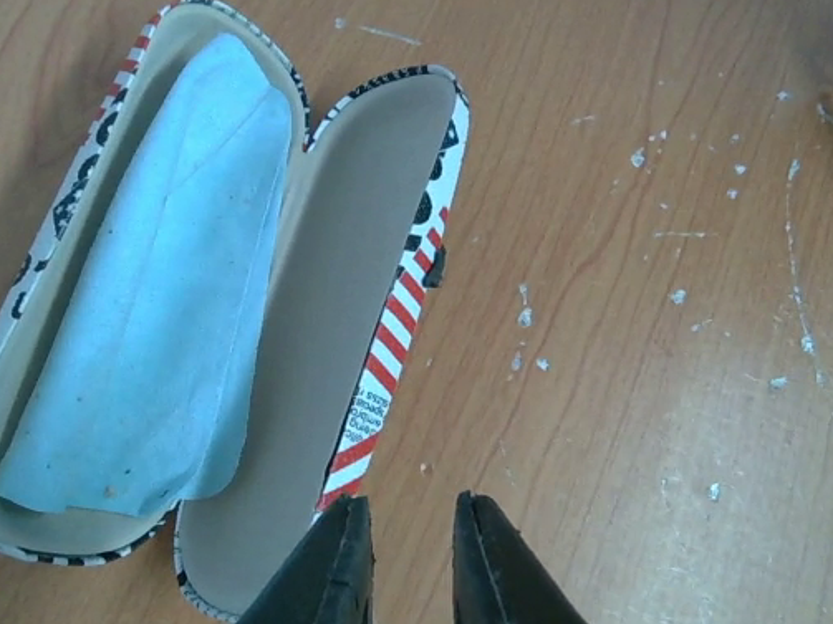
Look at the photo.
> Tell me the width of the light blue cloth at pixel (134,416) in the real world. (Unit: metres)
About 0.05 metres
